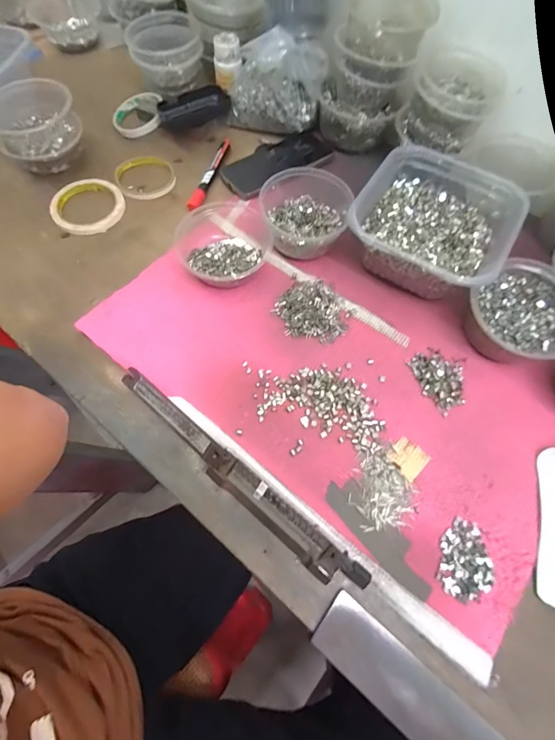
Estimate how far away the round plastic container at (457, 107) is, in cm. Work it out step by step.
Edge pixels: (471, 51), (432, 149)
Actual size across the view ≈ 13.9 cm
Size in the image = √((471 − 432)² + (149 − 51)²) = 105 px
Focal length ≈ 350 px
Distance from the camera = focal length × actual size / size in the image = 350 × 13.9 / 105 = 46.3 cm
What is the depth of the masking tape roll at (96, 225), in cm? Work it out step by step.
Edge pixels: (49, 207), (126, 207)
Actual size across the view ≈ 10.8 cm
Size in the image = 126 − 49 = 77 px
Distance from the camera = focal length × actual size / size in the image = 350 × 10.8 / 77 = 49.1 cm
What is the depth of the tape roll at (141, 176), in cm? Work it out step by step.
Edge pixels: (113, 177), (176, 178)
Actual size across the view ≈ 9.3 cm
Size in the image = √((176 − 113)² + (178 − 177)²) = 63 px
Distance from the camera = focal length × actual size / size in the image = 350 × 9.3 / 63 = 51.7 cm
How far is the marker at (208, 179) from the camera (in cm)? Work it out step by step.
Edge pixels: (229, 142), (189, 211)
Actual size across the view ≈ 11.8 cm
Size in the image = √((229 − 189)² + (211 − 142)²) = 80 px
Distance from the camera = focal length × actual size / size in the image = 350 × 11.8 / 80 = 51.6 cm
